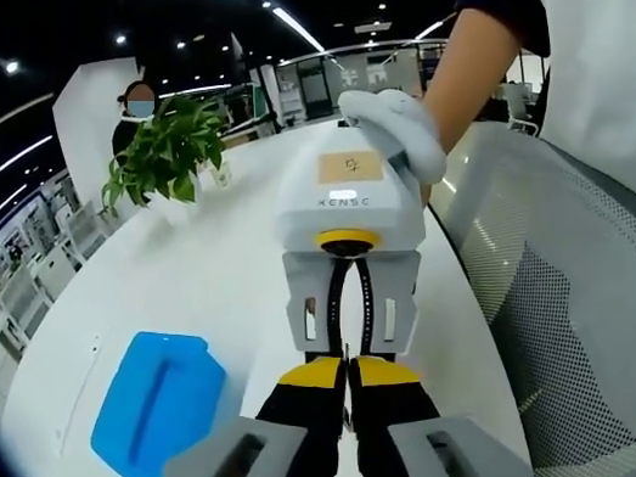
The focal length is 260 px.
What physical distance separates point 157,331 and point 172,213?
0.454 metres

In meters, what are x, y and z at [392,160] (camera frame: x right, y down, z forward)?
(0.031, -0.034, 0.102)

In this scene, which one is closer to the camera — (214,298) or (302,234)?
(302,234)

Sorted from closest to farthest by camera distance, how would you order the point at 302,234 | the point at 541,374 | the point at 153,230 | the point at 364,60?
the point at 302,234 → the point at 541,374 → the point at 153,230 → the point at 364,60

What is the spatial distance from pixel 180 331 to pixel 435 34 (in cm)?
652.6

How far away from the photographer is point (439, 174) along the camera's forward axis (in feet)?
0.347

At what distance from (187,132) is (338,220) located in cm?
60.8

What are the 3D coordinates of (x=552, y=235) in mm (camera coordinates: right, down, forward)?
(232, -4, 176)

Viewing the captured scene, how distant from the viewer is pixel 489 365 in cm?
16.3

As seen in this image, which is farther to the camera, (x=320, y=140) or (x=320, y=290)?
(x=320, y=290)

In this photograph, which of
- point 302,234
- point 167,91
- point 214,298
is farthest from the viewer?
point 167,91

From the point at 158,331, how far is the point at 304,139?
109.4cm

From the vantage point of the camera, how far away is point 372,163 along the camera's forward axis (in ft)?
0.317

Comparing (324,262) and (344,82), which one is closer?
(324,262)

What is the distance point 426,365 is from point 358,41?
585.1cm

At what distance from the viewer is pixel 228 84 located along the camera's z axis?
14.033 feet

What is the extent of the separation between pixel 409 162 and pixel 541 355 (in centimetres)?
22.2

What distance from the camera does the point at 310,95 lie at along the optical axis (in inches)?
188.48

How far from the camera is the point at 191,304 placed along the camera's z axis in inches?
13.53

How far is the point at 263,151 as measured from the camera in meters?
1.218

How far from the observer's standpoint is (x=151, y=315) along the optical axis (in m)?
0.342

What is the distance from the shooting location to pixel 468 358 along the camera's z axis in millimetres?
177

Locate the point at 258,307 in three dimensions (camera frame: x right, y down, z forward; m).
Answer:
(-0.076, 0.085, 0.308)
